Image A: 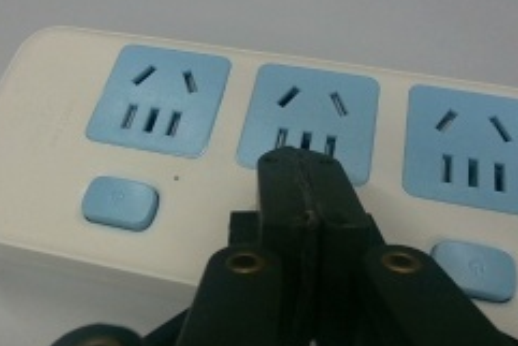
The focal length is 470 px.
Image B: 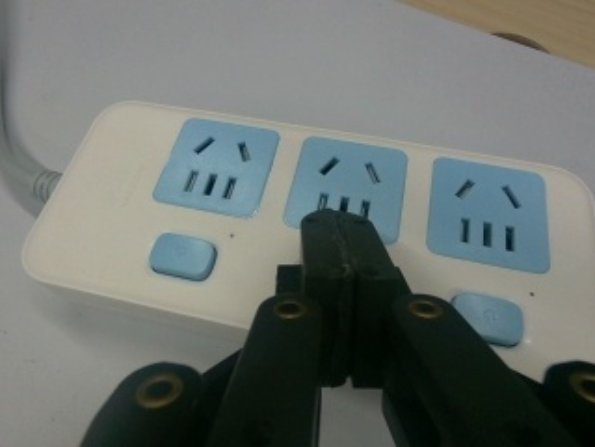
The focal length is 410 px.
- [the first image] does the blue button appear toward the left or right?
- left
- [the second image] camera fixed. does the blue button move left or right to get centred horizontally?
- right
